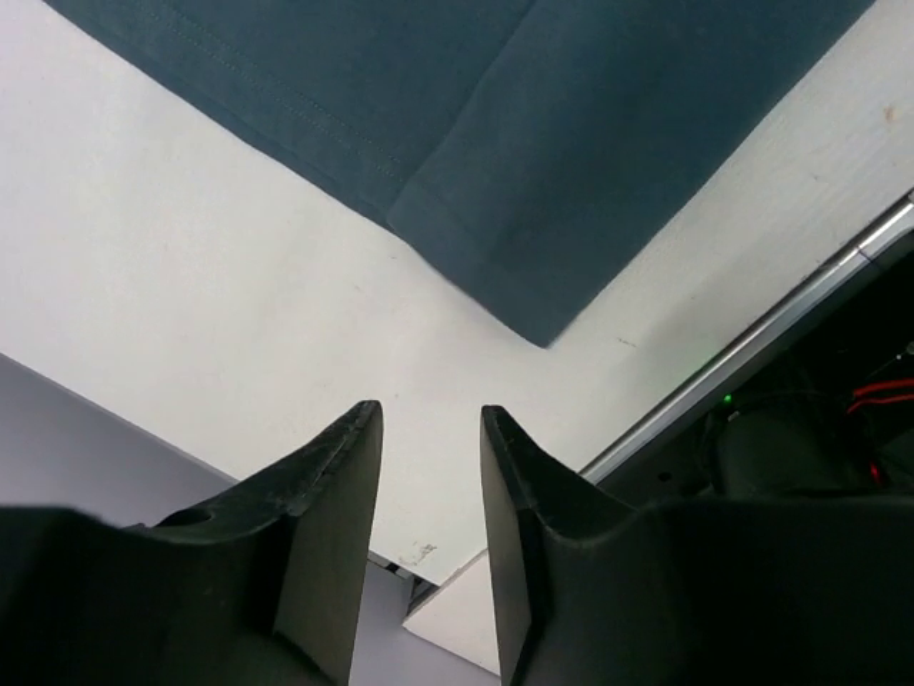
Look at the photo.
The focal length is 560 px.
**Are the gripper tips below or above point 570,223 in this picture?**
Below

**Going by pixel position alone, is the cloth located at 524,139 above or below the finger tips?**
Above

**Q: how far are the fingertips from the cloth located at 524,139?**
Roughly 11.2 centimetres

